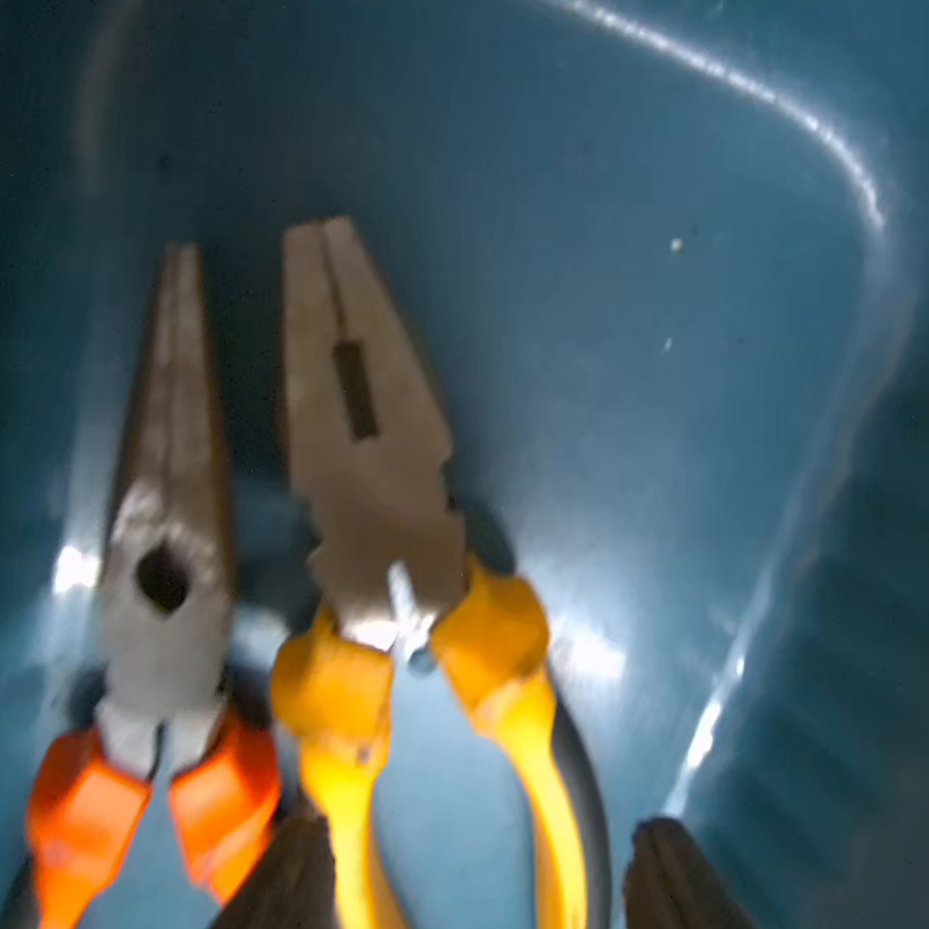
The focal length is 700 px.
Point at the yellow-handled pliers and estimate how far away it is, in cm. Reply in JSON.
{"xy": [407, 594], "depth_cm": 11.0}
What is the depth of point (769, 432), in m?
0.13
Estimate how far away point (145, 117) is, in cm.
9.6
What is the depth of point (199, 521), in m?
0.10
